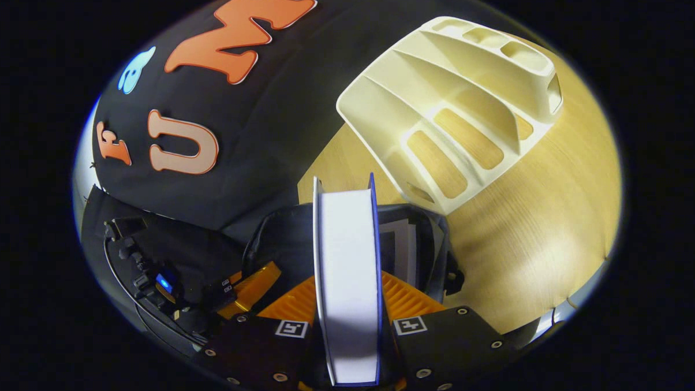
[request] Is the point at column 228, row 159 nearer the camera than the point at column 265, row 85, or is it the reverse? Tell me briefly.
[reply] Should be the point at column 265, row 85.
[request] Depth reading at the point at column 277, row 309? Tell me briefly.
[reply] About 3.2 inches.
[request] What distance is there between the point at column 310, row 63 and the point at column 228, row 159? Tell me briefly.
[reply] Somewhere around 17.4 inches.
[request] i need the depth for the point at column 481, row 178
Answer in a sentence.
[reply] The camera is 9.0 inches from the point at column 481, row 178.
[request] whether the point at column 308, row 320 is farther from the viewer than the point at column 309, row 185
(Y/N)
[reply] N
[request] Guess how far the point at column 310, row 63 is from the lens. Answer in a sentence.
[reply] It's 14.2 inches away.
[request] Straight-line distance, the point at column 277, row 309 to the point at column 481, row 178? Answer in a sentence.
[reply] The distance is about 12.0 inches.
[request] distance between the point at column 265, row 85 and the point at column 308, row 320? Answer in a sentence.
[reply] It's about 21.5 inches.
